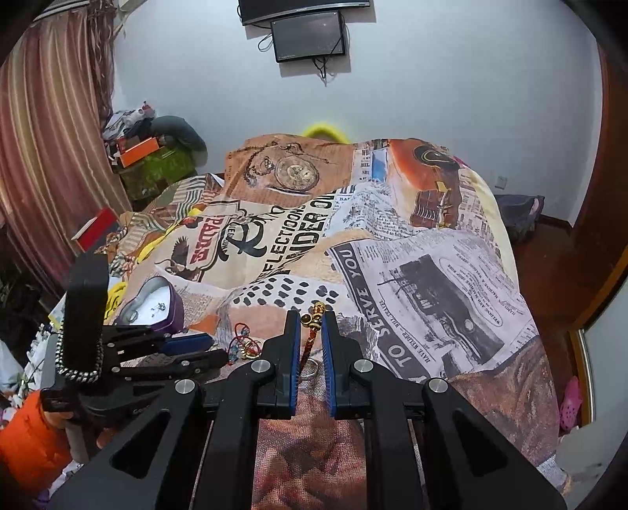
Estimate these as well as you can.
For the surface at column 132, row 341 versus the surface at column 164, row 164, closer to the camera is the surface at column 132, row 341.
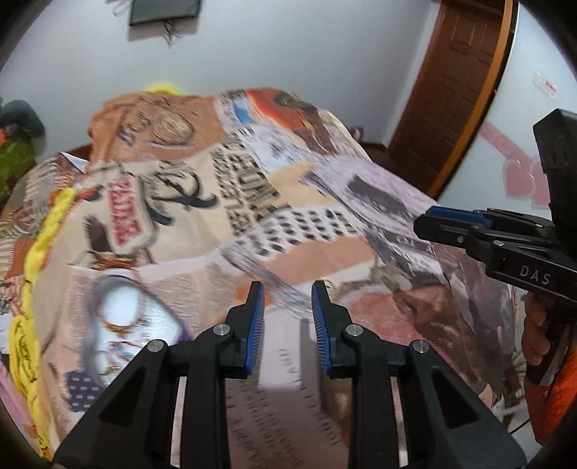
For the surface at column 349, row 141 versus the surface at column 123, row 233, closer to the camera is the surface at column 123, row 233.
